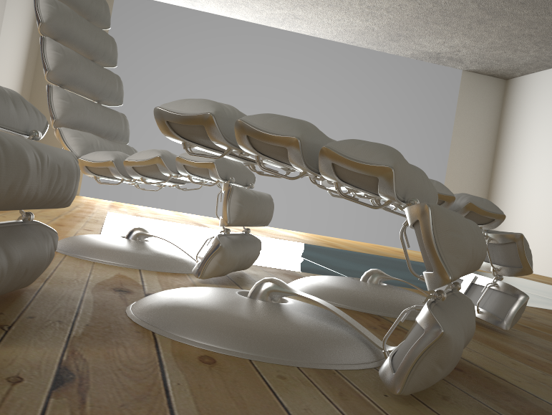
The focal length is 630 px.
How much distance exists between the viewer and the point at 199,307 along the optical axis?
1191 millimetres

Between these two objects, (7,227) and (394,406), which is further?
(7,227)

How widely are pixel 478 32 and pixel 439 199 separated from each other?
218 inches

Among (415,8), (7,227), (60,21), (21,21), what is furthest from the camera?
(415,8)

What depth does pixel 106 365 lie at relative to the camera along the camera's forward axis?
88 centimetres

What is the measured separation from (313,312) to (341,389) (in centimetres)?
32

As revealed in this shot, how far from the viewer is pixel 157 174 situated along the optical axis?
1.98m

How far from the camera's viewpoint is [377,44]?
7.87 metres

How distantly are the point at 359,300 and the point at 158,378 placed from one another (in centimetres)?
111

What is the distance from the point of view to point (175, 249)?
219 centimetres

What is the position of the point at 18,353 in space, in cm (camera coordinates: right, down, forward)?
(-35, 20, 86)

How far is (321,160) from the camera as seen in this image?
1029mm

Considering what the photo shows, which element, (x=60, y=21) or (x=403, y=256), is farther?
(x=403, y=256)

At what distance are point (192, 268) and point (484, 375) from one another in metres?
1.05

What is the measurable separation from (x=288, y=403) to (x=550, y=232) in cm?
716

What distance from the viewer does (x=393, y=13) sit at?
663 cm

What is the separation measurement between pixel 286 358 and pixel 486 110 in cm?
812

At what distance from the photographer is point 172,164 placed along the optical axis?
6.43 feet

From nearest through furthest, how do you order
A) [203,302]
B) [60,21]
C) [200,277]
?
[203,302]
[200,277]
[60,21]

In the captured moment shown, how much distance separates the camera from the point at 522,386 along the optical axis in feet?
4.06

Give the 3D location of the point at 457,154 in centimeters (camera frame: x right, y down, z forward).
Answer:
(238, -70, 847)

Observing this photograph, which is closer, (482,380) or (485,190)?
(482,380)

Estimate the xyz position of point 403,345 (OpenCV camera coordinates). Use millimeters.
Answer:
(197, 213, 1006)
